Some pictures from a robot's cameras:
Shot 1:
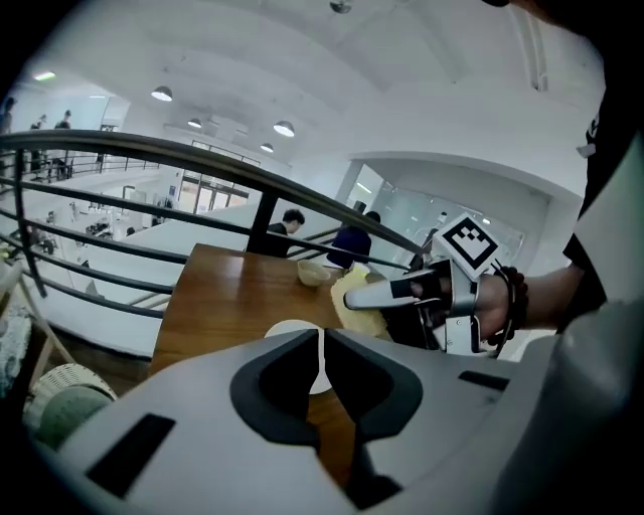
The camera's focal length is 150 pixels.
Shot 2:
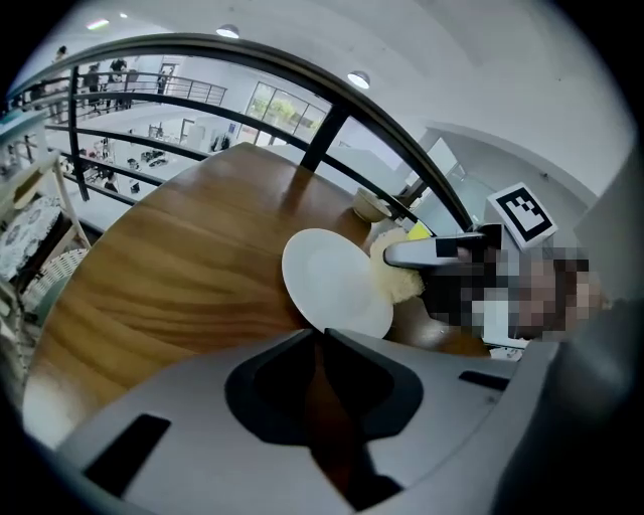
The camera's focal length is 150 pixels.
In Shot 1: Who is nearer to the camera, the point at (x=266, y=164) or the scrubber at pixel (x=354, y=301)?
the scrubber at pixel (x=354, y=301)

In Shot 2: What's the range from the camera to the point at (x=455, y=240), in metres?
0.1 meters

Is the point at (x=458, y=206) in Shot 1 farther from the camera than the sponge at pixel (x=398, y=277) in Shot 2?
yes

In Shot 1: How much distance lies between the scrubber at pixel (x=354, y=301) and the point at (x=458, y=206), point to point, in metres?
4.1 meters

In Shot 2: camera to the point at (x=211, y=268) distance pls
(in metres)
0.1 meters

